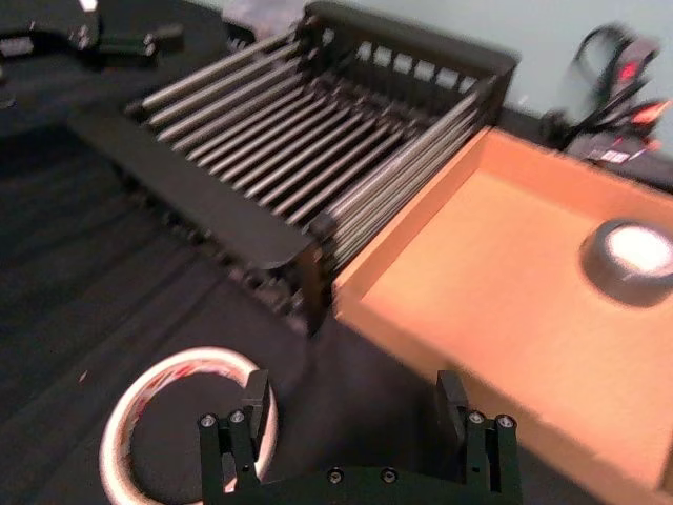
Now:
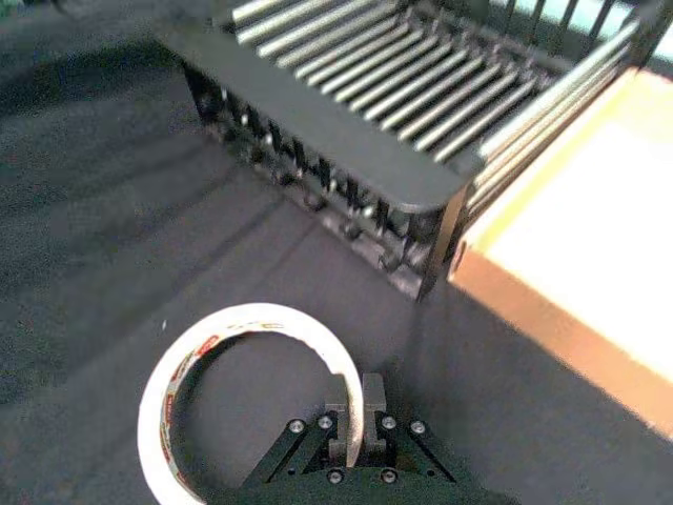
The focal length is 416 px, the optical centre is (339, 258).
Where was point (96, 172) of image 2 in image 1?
[27, 241]
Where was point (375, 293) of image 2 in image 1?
[273, 333]
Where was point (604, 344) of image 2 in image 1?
[445, 361]
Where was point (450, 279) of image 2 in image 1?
[338, 315]
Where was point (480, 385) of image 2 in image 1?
[358, 406]
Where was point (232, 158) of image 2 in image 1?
[155, 220]
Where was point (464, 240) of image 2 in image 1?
[335, 283]
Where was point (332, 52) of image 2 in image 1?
[245, 121]
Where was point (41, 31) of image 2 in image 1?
out of view
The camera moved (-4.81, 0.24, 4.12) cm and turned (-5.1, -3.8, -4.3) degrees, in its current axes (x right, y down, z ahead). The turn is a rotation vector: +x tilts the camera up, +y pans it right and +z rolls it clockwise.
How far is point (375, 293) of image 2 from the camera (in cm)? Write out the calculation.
Match in image 1: (273, 333)
Lens distortion: small
Corrected for the turn = (273, 333) rotated by (5.1, 3.8, 4.3) degrees = (298, 291)
Disparity in x = 298 - 375 = -77 px
Pixels from centre = 298 - 339 = -41 px
Depth = (focal length * move right - pixels from centre * move ahead) / disparity = (416 * (-4.81) - (-41) * 4.12) / (-77) = (-2000.96 - (-168.92)) / (-77) = -1832.04 / (-77) = 23.8 cm
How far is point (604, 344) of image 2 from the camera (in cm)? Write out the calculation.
Match in image 1: (445, 361)
Lens distortion: small
Corrected for the turn = (445, 361) rotated by (5.1, 3.8, 4.3) degrees = (466, 333)
Disparity in x = 466 - 604 = -138 px
Pixels from centre = 466 - 339 = 127 px
Depth = (focal length * move right - pixels from centre * move ahead) / disparity = (416 * (-4.81) - 127 * 4.12) / (-138) = (-2000.96 - 523.24) / (-138) = -2524.2 / (-138) = 18.3 cm
